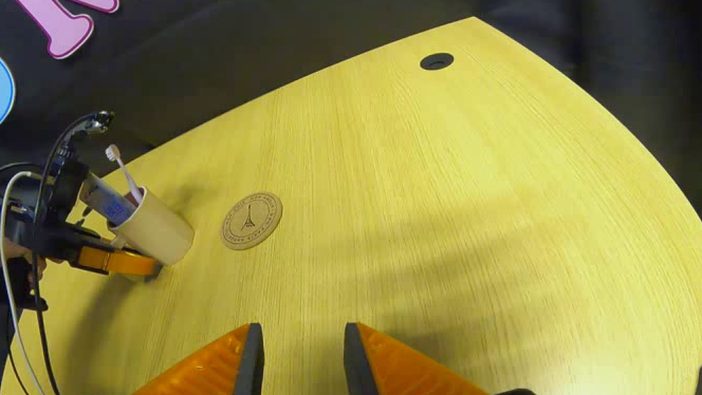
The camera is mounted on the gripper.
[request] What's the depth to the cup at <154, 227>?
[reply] 368 millimeters
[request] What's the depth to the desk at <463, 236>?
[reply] 279 millimeters
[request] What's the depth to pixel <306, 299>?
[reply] 297 millimeters
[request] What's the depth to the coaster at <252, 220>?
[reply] 400 millimeters
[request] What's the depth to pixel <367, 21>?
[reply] 530 millimeters
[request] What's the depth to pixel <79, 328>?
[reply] 372 millimeters
